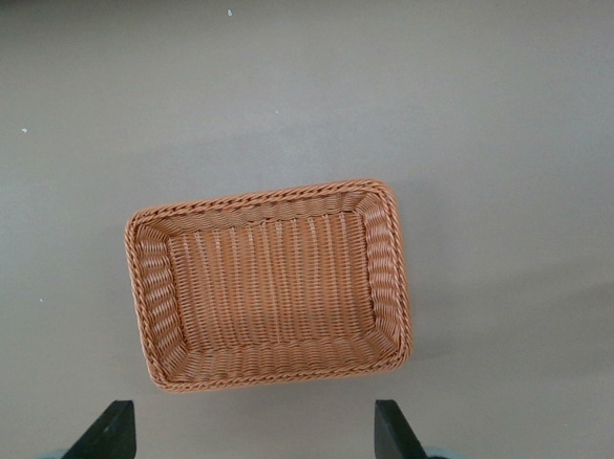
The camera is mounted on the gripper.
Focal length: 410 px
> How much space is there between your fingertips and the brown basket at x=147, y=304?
39.8 cm
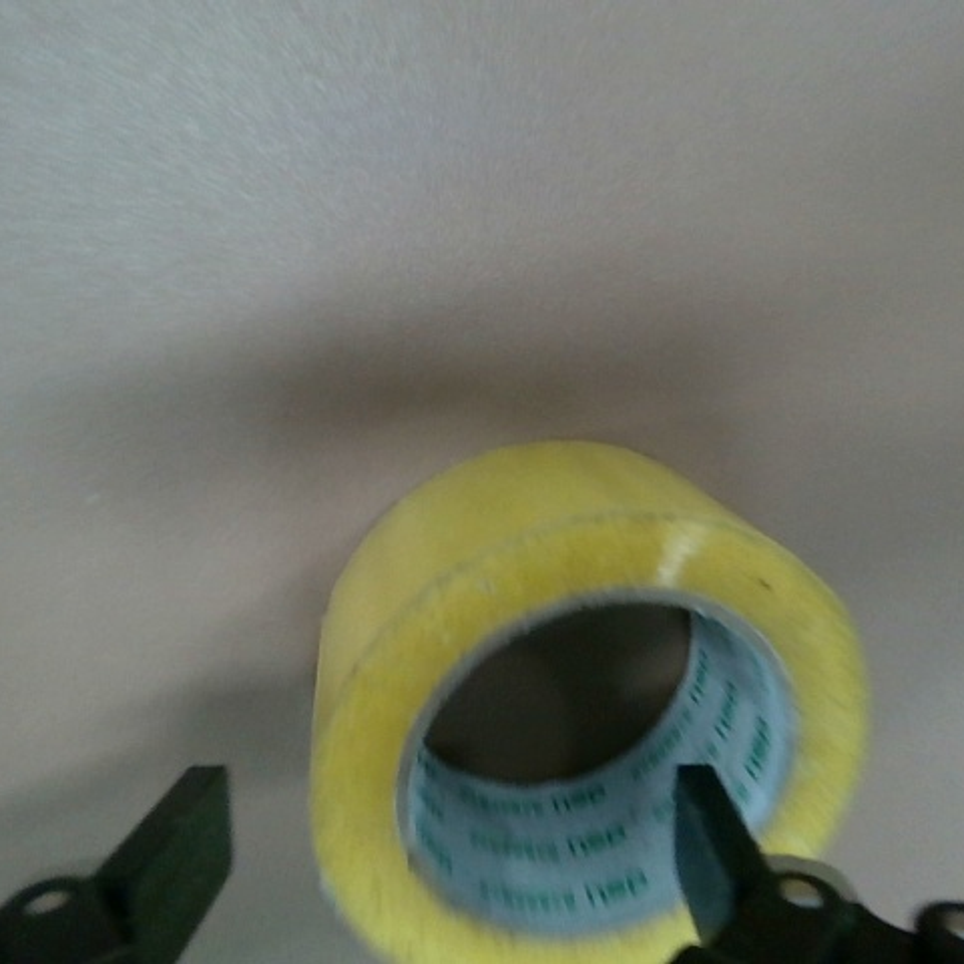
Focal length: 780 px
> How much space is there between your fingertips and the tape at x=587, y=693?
4.7 cm
